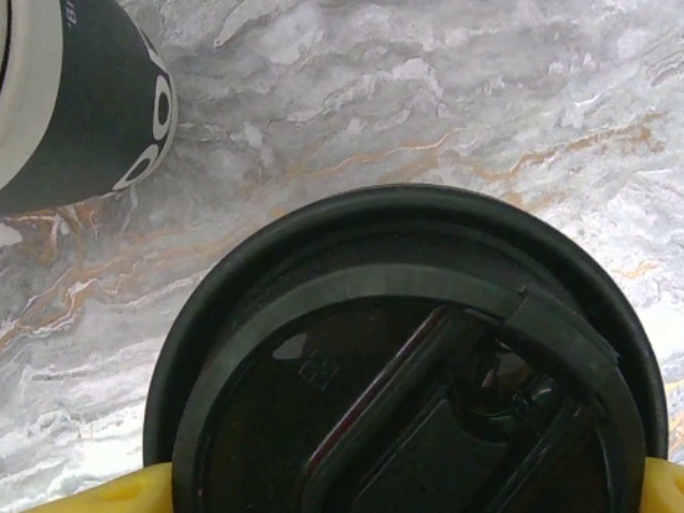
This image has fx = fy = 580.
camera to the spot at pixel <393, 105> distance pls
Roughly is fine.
206 mm
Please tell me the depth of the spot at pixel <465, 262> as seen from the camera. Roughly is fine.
78 mm
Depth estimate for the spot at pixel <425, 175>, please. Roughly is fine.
207 mm
